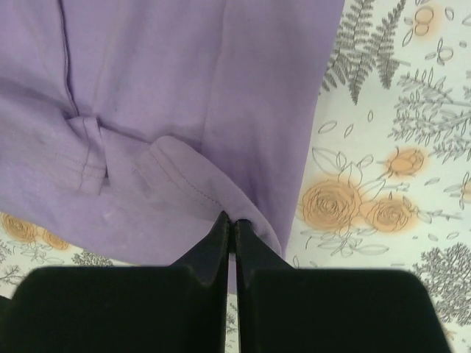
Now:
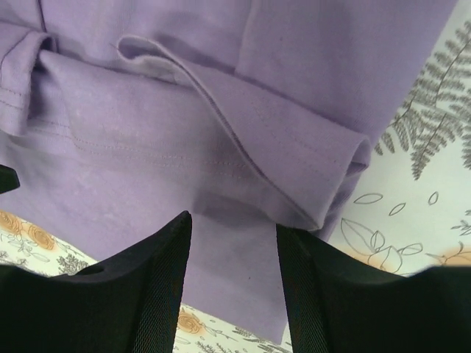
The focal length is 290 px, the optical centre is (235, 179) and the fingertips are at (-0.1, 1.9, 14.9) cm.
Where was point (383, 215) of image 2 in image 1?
[340, 138]
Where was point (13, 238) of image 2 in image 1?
[27, 247]
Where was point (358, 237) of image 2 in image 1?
[327, 161]
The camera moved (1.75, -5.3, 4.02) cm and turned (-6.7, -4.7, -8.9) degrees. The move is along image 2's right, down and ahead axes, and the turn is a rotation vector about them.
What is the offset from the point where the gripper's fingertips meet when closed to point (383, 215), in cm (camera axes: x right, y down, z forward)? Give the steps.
Same point in image 1: (340, 138)
Lens distortion: small
With the camera's turn undone = (340, 138) rotated by (6.7, 4.7, 8.9) degrees = (378, 121)
Shift in y = 121 - 215 = -94 px
Pixels from centre = 121 - 179 = -58 px
Depth = (focal length × move down - pixels from centre × move ahead) / shift = (290 × (-5.3) - (-58) × 4.02) / (-94) = (-1537 - (-233.16)) / (-94) = -1303.84 / (-94) = 13.9 cm
Right of the camera = (x - centre x) × depth / focal length = (383 - 235) × 13.9 / 290 = 7.1 cm
Down from the camera = (y - centre y) × depth / focal length = (215 - 179) × 13.9 / 290 = 1.7 cm
From the fingertips = (right, down, depth) - fingertips = (7.1, 1.7, 13.9) - (-0.1, 1.9, 14.9) = (7.2, -0.2, -1.0) cm
Would closing now pinch that exact spot? no
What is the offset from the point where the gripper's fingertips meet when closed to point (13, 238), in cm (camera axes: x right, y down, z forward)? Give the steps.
Same point in image 1: (27, 247)
Lens distortion: small
With the camera's turn undone = (27, 247) rotated by (6.7, 4.7, 8.9) degrees = (59, 181)
Shift in y = 181 - 238 = -57 px
Pixels from centre = 181 - 179 = 2 px
Depth = (focal length × move down - pixels from centre × move ahead) / shift = (290 × (-5.3) - 2 × 4.02) / (-57) = (-1537 - 8.04) / (-57) = -1545.04 / (-57) = 27.1 cm
Right of the camera ≈ -21.0 cm
Down from the camera ≈ 5.6 cm
From the fingertips = (right, down, depth) - fingertips = (-21.0, 5.6, 27.1) - (-0.1, 1.9, 14.9) = (-20.9, 3.7, 12.2) cm
Would closing now pinch that exact spot? no
